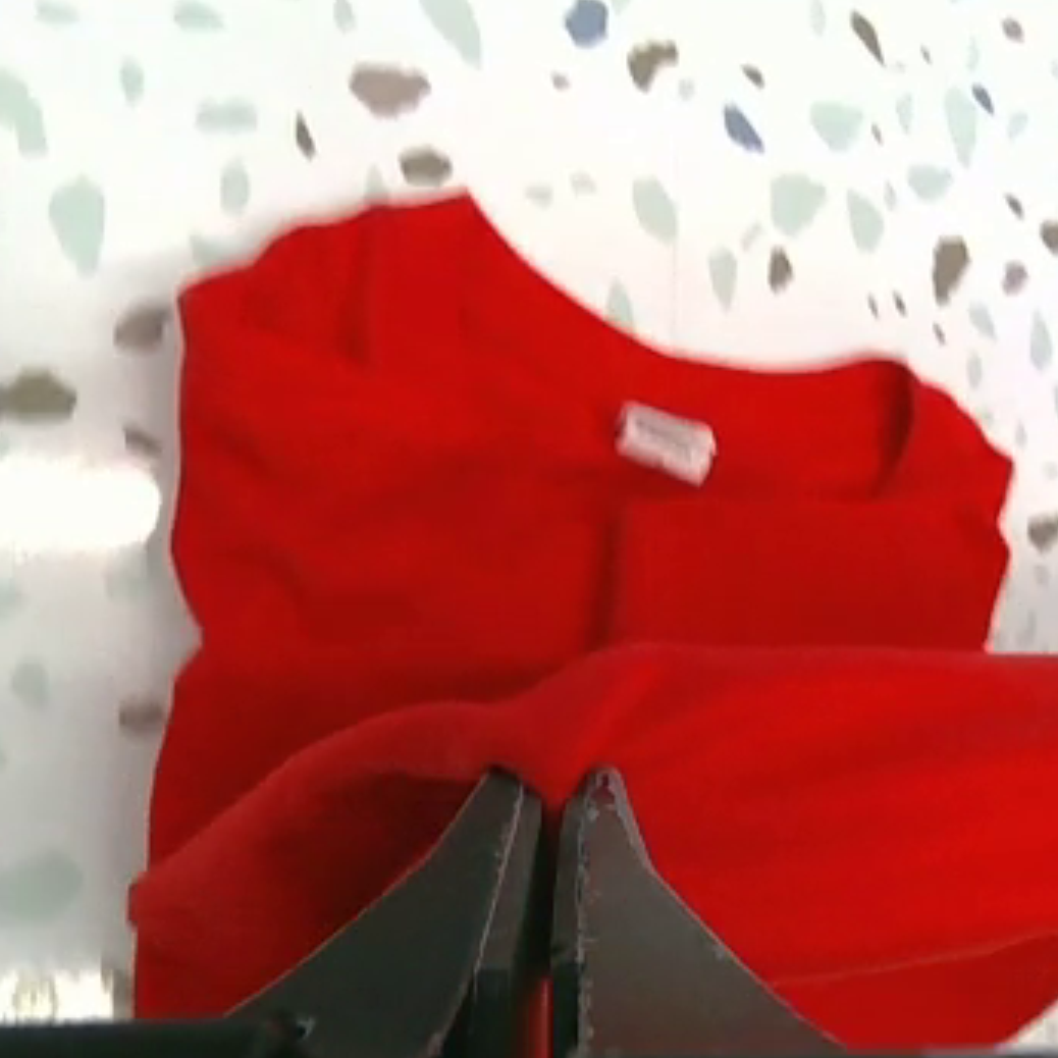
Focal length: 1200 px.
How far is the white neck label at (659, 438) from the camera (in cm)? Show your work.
Physical span ≈ 2.8 cm
Opposite edges: (620, 423), (713, 460)
Span in the image = √((713 - 620)² + (460 - 423)²) = 100 px
Depth = focal length · physical span / span in the image = 1200 · 2.8 / 100 = 33.6 cm
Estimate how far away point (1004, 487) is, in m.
0.400
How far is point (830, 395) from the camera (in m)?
0.365
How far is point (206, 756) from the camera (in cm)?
26.4
